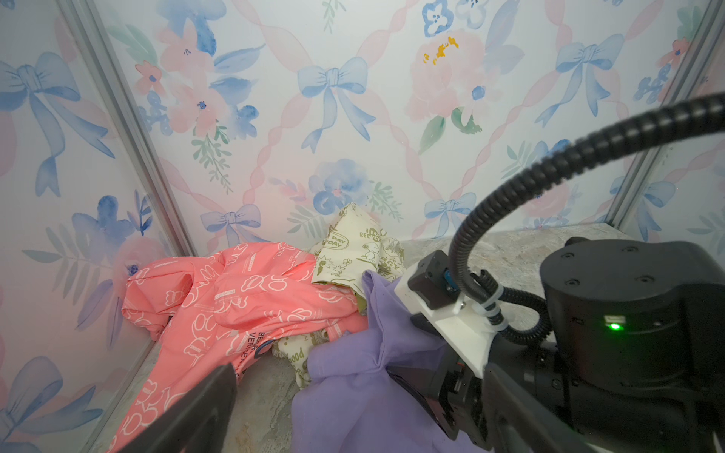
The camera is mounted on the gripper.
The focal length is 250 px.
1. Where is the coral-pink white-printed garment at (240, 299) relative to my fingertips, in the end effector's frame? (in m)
0.160 m left / 0.152 m down / 0.221 m forward
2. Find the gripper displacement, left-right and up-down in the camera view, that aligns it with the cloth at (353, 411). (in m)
0.001 m left / 0.188 m down
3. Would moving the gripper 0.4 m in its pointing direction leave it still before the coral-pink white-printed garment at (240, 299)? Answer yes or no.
no
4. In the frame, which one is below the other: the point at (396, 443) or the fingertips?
the point at (396, 443)
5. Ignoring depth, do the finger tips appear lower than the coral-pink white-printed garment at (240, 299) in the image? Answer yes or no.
yes
